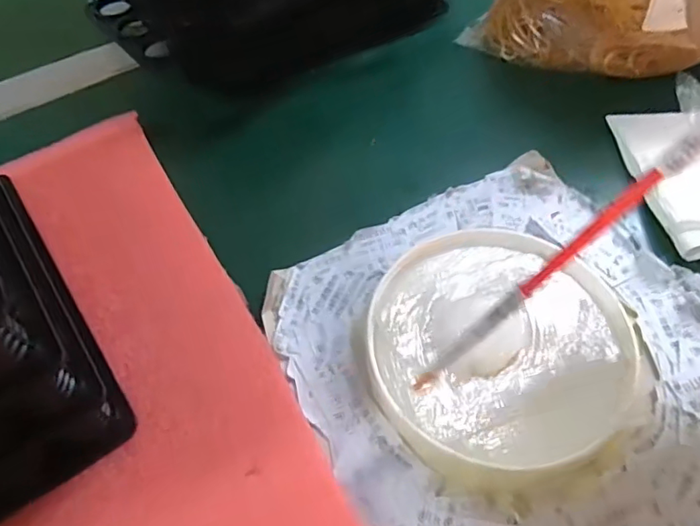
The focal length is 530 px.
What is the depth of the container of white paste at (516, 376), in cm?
24.8
